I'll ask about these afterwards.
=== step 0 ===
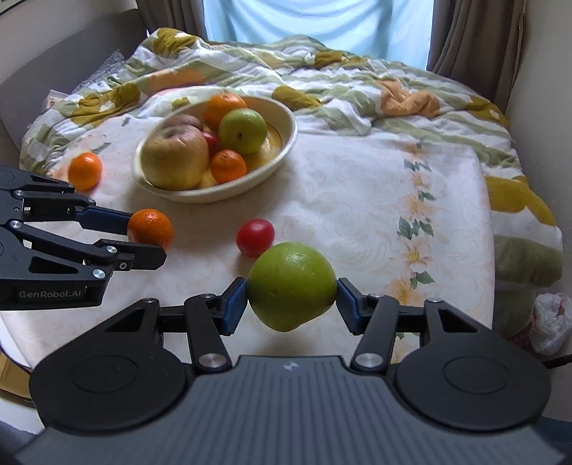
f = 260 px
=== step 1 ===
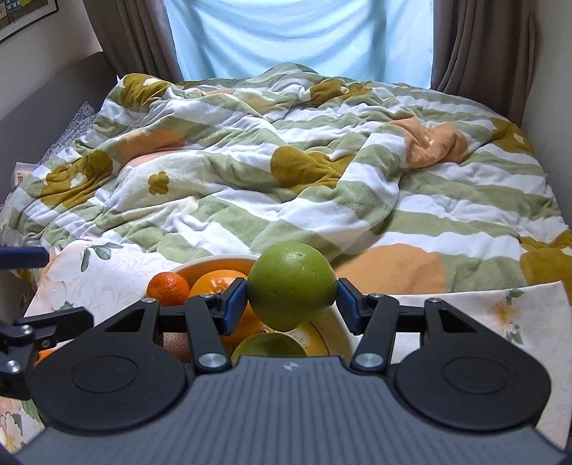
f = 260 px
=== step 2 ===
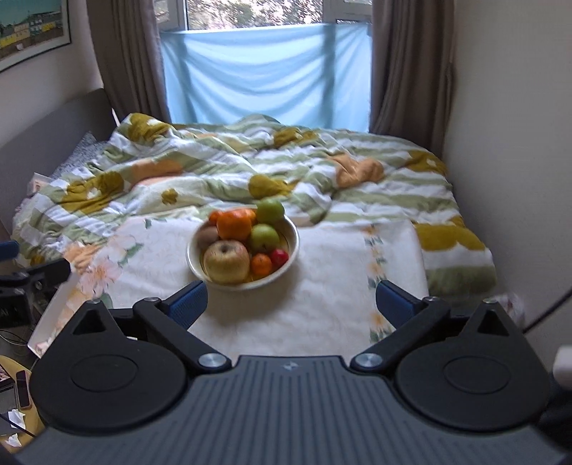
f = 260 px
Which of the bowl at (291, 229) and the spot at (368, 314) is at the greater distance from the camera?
the bowl at (291, 229)
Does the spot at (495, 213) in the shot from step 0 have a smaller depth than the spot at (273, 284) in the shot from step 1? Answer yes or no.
no
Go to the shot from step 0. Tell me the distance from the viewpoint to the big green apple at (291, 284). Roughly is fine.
119 mm
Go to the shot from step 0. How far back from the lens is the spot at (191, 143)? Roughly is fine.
228 mm
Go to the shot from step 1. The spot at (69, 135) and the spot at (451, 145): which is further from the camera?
the spot at (69, 135)
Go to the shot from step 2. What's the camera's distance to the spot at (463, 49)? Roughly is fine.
850 mm
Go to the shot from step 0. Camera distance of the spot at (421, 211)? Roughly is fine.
243 mm
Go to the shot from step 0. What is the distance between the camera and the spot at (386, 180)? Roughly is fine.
272 mm
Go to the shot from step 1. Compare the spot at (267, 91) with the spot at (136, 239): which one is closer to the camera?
the spot at (136, 239)
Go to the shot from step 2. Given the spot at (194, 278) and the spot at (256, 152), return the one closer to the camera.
the spot at (194, 278)
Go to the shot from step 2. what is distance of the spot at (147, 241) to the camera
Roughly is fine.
502 mm
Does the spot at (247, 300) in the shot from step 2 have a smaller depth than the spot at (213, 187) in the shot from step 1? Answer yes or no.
yes
